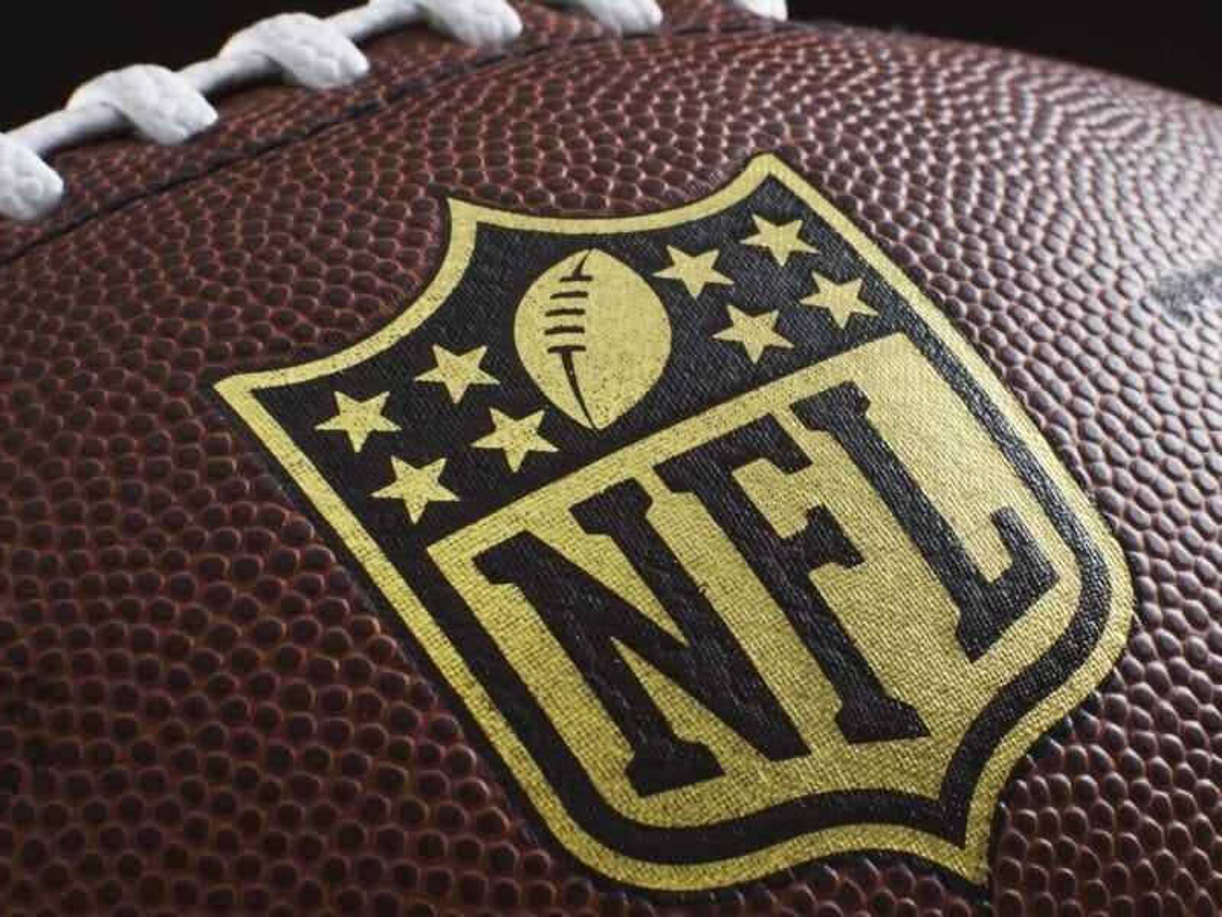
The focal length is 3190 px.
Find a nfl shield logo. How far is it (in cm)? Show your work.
Location: (711, 531)
Edge pixels: (229, 378), (1062, 714)
Size in the image = sqrt((1062 - 229)**2 + (714 - 378)**2) = 898 px
True size ~ 6.8 cm
Depth = focal length * true size / size in the image = 3190 * 6.8 / 898 = 24.2 cm
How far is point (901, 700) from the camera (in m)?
0.24
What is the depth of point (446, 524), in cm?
23.8
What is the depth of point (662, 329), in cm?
25.0
